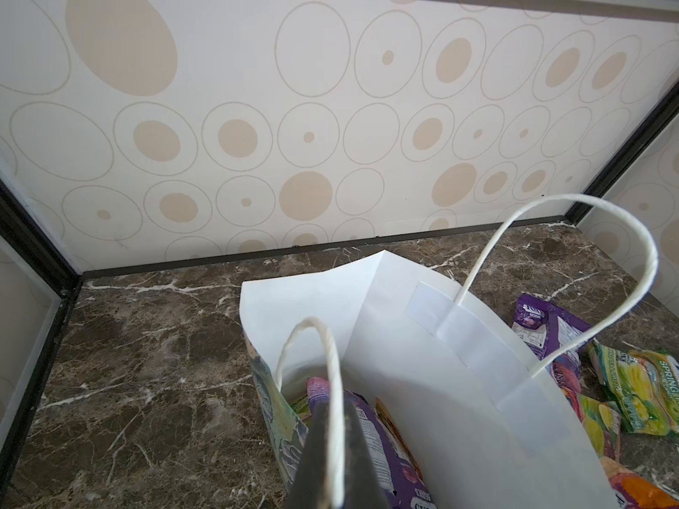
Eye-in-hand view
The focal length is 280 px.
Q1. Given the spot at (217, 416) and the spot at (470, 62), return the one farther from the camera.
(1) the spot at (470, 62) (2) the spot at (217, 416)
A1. 1

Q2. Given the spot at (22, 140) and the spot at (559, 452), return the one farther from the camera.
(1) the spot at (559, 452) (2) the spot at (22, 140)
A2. 2

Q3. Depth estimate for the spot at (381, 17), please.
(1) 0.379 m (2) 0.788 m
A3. 1

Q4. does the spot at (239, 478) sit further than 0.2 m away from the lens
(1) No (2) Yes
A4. 2

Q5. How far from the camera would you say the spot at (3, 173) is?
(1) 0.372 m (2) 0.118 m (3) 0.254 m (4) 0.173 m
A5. 1

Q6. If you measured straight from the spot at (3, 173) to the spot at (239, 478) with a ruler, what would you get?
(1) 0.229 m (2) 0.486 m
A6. 2

